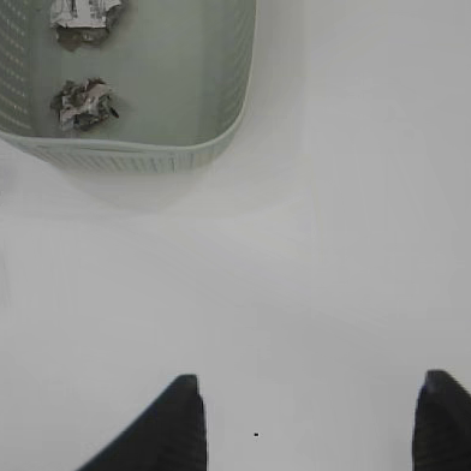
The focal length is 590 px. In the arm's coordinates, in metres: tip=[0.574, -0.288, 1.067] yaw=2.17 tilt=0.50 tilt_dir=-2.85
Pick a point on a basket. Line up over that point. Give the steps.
Basket: pixel (173, 60)
Going straight down, the gripper lands at: (233, 322)
Offset right in the picture ≈ -0.041 m
Offset up in the picture ≈ 0.183 m
Picture right, in the arm's axes = (cos(yaw), sin(yaw)) = (cos(2.17), sin(2.17)) = (-0.564, 0.826)
Picture up, in the arm's axes = (-sin(yaw), cos(yaw)) = (-0.826, -0.564)
Move = offset right * picture right + offset up * picture up = -0.041 * (-0.564, 0.826) + 0.183 * (-0.826, -0.564) = (-0.128, -0.137) m
Goal = tip + move = (0.574, -0.288) + (-0.128, -0.137) = (0.446, -0.425) m
Length of the move = sqrt((-0.128)^2 + (-0.137)^2) = 0.187 m
Lined up before the move (within 0.02 m)? 0.187 >= 0.02, so no
